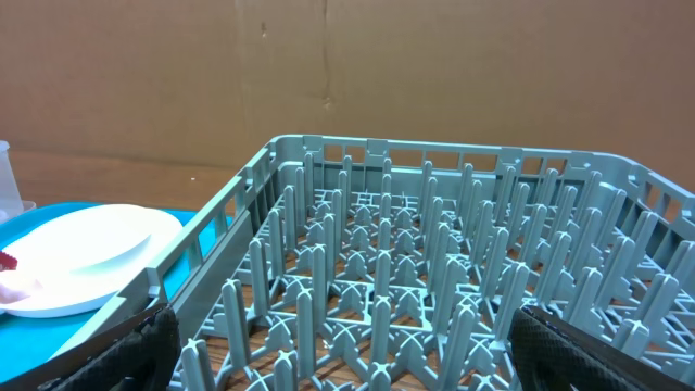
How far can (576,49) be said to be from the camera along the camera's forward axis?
1.609 ft

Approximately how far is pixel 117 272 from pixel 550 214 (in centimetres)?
51.3

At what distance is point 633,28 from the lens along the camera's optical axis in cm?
47.0

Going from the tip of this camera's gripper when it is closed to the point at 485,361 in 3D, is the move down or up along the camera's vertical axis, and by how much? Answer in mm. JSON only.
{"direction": "down", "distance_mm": 90}

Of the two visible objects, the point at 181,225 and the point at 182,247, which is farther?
the point at 181,225

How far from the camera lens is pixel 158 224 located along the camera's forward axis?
395 millimetres

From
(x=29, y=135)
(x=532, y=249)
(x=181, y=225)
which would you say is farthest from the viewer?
(x=29, y=135)

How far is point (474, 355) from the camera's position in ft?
0.867

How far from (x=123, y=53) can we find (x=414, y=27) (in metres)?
0.497

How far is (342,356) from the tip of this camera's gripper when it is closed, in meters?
0.217

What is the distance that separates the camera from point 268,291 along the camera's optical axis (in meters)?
0.344

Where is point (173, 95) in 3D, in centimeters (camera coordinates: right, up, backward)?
(-30.5, 17.6, -62.4)

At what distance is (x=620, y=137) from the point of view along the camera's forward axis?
52.4 cm

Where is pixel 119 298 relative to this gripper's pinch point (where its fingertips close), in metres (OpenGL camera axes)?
(-0.137, -0.029, -0.119)

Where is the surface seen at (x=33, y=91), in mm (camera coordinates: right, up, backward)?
(-599, 197, -672)

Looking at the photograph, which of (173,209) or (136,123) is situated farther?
(136,123)

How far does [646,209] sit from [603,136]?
0.163 m

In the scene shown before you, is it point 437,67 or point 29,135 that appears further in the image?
point 29,135

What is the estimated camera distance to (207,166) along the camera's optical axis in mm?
669

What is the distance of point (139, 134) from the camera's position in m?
0.668

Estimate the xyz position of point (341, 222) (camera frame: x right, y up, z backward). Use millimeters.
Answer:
(-3, -34, -423)

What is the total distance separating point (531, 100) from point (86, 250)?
59.6 centimetres

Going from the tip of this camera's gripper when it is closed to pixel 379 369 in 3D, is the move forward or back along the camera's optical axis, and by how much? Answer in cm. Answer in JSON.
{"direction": "forward", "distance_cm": 14.0}

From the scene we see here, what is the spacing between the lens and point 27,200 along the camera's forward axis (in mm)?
536

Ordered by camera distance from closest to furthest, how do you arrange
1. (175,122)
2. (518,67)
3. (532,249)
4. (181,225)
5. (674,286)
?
(674,286) < (532,249) < (181,225) < (518,67) < (175,122)

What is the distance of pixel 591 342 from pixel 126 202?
2.002ft

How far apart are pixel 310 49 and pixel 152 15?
0.270 metres
